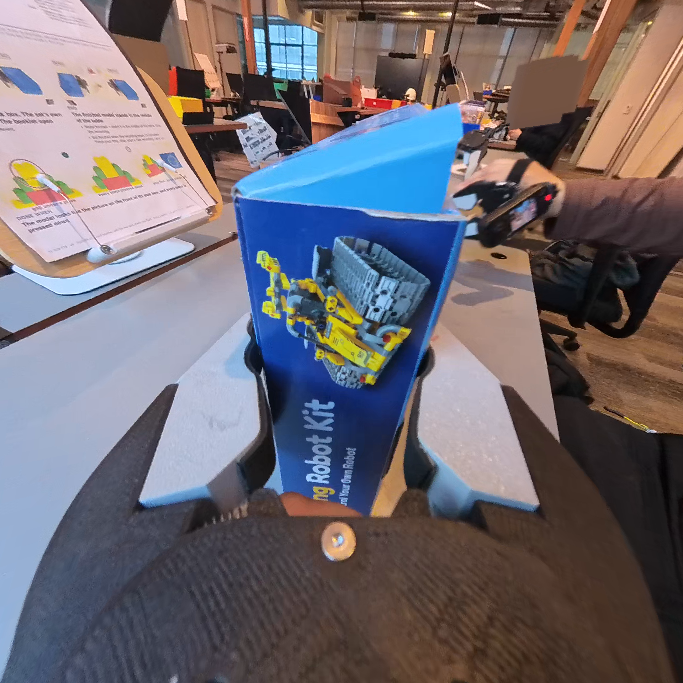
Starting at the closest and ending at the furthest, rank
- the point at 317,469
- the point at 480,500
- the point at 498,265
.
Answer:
the point at 480,500 < the point at 317,469 < the point at 498,265

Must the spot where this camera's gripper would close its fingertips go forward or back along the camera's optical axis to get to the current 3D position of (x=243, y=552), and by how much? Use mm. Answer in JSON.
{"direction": "back", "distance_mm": 104}

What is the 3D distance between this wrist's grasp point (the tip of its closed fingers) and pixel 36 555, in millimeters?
254

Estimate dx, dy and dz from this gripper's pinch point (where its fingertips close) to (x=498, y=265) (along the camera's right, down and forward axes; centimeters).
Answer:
(32.6, -14.3, 44.3)

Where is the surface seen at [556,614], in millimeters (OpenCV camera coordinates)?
(32, 40, 42)

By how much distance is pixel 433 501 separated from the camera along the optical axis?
70mm

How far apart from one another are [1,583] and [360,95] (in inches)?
190.80

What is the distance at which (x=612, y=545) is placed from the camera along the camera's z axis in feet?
0.173

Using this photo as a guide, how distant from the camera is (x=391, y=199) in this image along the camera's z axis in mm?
69

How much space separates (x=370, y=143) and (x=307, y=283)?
1.45 inches

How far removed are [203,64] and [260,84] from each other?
1.807 meters

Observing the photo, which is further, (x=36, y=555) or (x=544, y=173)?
(x=544, y=173)

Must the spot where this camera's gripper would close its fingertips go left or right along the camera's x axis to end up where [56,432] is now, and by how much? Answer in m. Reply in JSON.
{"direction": "left", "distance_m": 0.249}

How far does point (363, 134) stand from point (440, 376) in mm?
70

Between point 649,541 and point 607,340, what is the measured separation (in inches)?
68.53

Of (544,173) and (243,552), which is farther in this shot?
(544,173)

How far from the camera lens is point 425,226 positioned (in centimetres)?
7.0

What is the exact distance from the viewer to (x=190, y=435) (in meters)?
0.073

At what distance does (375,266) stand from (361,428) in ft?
0.232

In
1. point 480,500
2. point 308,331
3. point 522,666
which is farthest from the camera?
point 308,331

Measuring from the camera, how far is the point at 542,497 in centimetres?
6.0

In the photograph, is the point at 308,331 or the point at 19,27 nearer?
the point at 308,331

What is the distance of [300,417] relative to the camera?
0.120 metres

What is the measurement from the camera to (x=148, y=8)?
4.309 feet

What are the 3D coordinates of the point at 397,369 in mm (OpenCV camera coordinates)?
(19, 9, 99)

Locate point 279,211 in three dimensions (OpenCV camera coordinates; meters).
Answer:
(-0.015, -0.032, 0.071)

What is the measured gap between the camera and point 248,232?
0.075m
